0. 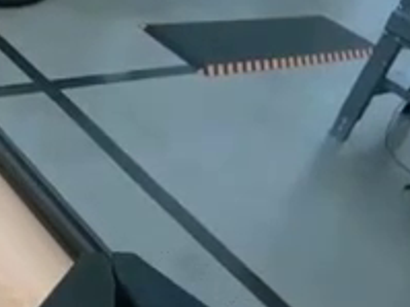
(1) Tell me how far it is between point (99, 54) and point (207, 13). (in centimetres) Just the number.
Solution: 87
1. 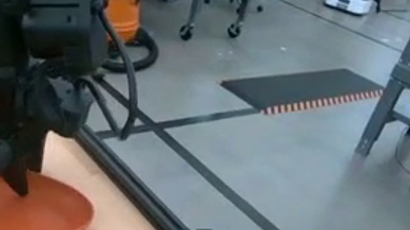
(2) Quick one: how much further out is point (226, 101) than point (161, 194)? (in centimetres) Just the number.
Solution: 88
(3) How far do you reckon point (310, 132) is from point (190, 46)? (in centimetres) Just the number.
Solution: 115
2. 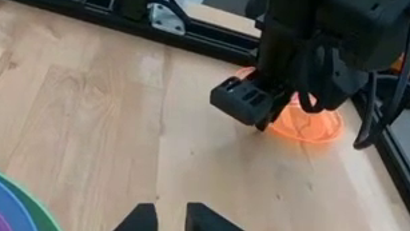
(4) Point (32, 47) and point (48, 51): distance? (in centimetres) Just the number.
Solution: 2
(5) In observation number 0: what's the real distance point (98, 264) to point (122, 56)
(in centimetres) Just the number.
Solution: 252
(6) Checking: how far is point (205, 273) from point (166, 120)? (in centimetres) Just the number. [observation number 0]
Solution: 70
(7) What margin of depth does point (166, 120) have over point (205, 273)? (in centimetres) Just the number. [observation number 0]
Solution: 55
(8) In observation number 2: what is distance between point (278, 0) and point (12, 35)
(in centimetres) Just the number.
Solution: 30
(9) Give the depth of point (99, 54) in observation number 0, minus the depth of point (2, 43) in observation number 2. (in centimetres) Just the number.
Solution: 205
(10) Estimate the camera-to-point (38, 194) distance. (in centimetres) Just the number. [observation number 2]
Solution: 34
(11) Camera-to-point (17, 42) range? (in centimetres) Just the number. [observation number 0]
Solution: 238
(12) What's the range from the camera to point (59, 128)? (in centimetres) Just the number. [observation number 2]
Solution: 40
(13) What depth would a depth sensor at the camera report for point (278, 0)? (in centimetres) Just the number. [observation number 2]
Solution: 43
